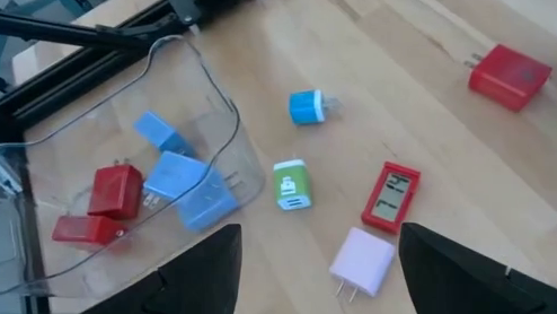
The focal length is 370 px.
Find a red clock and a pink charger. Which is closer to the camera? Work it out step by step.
Red clock: at (398, 180), depth ≈ 34.5 cm
Pink charger: at (363, 260), depth ≈ 30.7 cm
Depths: 30.7 < 34.5
Closer to the camera: pink charger
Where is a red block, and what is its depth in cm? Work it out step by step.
Location: (509, 77)
Edge pixels: (479, 62), (537, 91)
Size in pixels = √((537 - 479)² + (91 - 62)²) = 65 px
Actual size ≈ 5.8 cm
Depth = focal length × actual size / size in pixels = 370 × 5.8 / 65 = 33.0 cm
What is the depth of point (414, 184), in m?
0.339
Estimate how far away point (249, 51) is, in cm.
49.2
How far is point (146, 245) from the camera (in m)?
0.347
